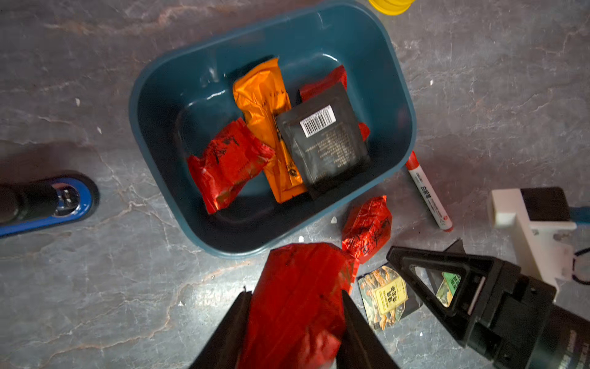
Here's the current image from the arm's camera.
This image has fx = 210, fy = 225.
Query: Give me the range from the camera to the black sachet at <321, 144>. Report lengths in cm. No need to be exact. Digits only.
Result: 21
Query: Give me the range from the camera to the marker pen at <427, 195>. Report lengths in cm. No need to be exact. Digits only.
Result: 29
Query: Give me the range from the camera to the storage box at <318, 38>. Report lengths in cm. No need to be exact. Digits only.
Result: 22
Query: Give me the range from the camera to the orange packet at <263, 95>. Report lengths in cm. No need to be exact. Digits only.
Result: 21
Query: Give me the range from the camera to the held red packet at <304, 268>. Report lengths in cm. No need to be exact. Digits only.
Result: 8
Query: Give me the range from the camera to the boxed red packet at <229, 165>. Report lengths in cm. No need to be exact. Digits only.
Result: 19
